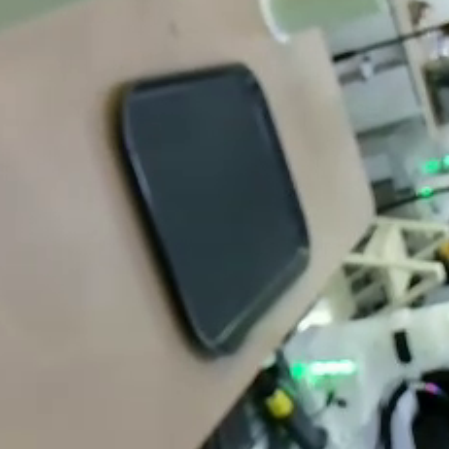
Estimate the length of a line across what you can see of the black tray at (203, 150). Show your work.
True size ≈ 26.1 cm
Edges: (176, 74), (258, 320)
Apparent size = √((258 − 176)² + (320 − 74)²) = 259 px
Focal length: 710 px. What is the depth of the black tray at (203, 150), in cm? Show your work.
Depth = focal length × true size ÷ apparent size = 710 × 26.1 ÷ 259 = 71.5 cm
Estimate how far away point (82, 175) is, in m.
0.52
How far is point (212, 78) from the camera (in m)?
0.76
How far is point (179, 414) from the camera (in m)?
0.57
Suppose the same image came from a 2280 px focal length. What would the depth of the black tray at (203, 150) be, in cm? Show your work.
Depth = focal length × true size ÷ apparent size = 2280 × 26.1 ÷ 259 = 229.8 cm
